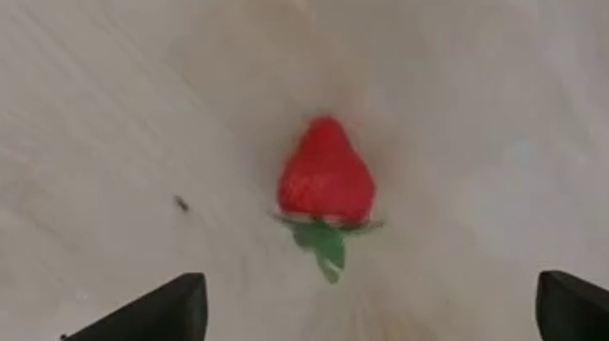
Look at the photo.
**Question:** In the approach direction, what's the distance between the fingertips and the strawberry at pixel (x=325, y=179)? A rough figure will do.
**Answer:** Estimated 7 centimetres.

